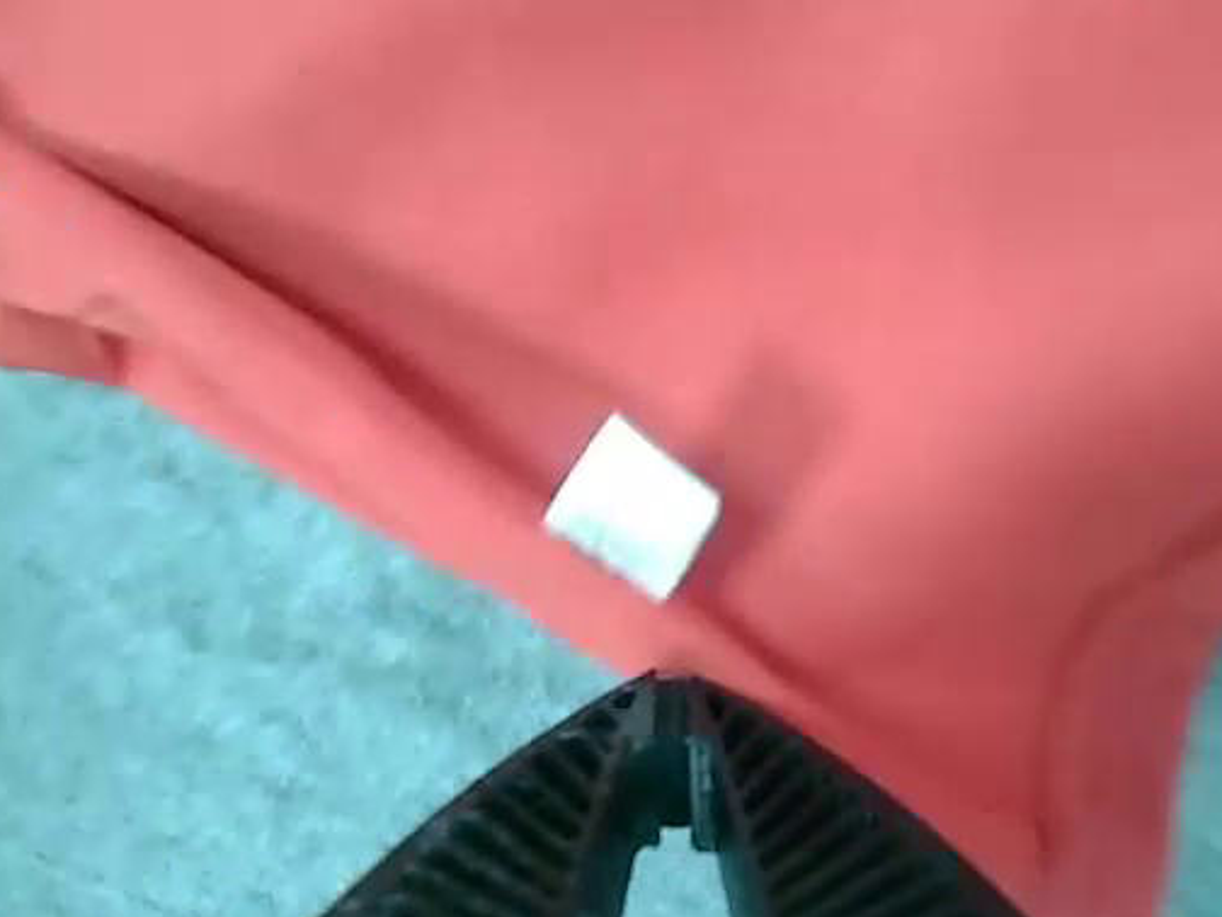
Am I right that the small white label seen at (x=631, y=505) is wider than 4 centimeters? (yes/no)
no
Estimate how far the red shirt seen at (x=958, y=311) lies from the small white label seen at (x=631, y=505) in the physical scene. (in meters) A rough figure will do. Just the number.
0.05
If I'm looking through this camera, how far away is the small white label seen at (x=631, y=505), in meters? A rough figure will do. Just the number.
0.14
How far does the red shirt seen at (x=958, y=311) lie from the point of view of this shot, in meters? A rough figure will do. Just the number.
0.12
